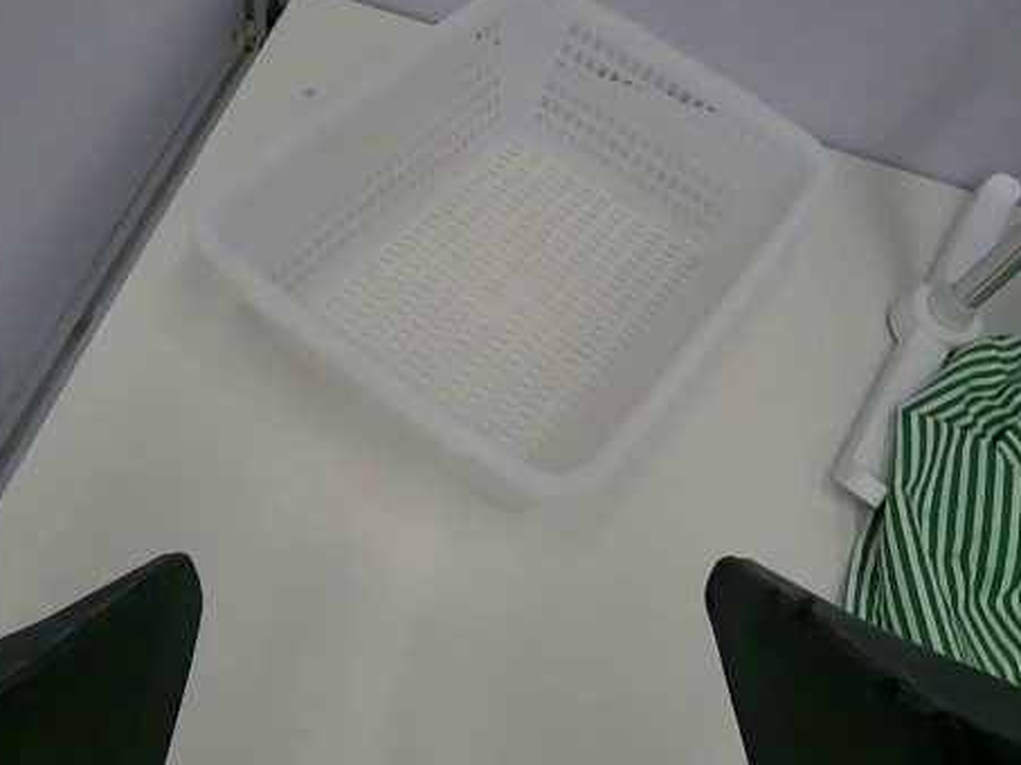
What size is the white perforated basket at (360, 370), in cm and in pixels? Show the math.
Actual size ≈ 26.0 cm
Edge pixels: (351, 90), (706, 356)
Size in pixels = √((706 - 351)² + (356 - 90)²) = 444 px
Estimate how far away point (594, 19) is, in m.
0.60
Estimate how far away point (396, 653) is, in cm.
46.7
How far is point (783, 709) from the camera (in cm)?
11.9
